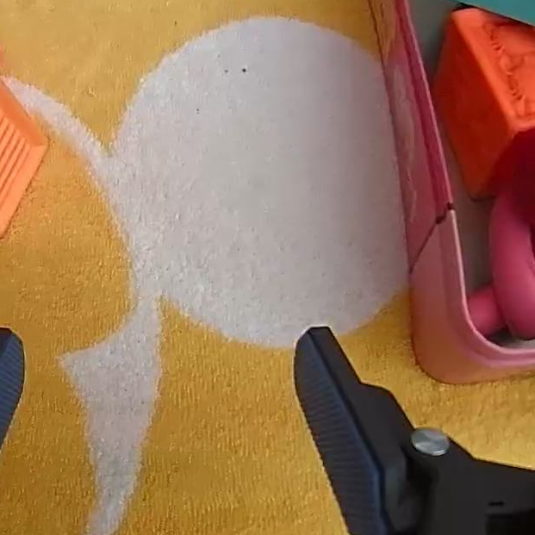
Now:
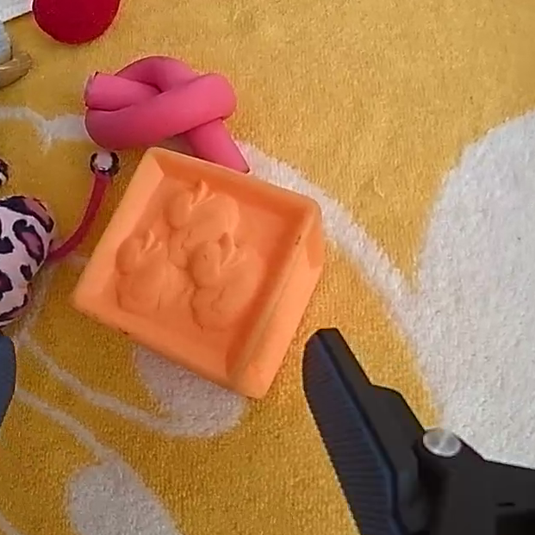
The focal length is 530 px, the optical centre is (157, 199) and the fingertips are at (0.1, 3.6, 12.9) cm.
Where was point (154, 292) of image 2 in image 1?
out of view
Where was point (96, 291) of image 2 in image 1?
out of view
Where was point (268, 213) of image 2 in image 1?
out of view
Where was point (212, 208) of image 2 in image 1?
out of view
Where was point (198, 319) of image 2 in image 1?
out of view
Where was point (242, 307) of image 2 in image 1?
out of view
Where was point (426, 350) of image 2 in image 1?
[116, 194]
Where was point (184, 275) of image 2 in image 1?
out of view
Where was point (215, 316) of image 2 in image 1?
out of view
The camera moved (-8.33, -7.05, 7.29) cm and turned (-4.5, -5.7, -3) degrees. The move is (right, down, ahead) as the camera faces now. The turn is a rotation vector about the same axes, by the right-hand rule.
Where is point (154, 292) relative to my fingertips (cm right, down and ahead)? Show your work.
Same point in image 1: out of view, so can't triangulate
Depth ≈ 14.1 cm
Right of the camera = (x - centre x) * depth / focal length = (154 - 157) * 14.1 / 530 = -0.1 cm
Down from the camera = (y - centre y) * depth / focal length = (292 - 199) * 14.1 / 530 = 2.5 cm
From the fingertips = (right, down, depth) - fingertips = (-0.1, 2.5, 14.1) - (0.1, 3.6, 12.9) = (-0.2, -1.1, 1.2) cm
Between the fingers? maybe
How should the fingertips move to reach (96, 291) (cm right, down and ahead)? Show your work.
Same point in image 1: out of view, so can't triangulate
Depth ≈ 14.6 cm
Right of the camera = (x - centre x) * depth / focal length = (96 - 157) * 14.6 / 530 = -1.7 cm
Down from the camera = (y - centre y) * depth / focal length = (291 - 199) * 14.6 / 530 = 2.5 cm
From the fingertips = (right, down, depth) - fingertips = (-1.7, 2.5, 14.6) - (0.1, 3.6, 12.9) = (-1.8, -1.1, 1.7) cm
Between the fingers? no
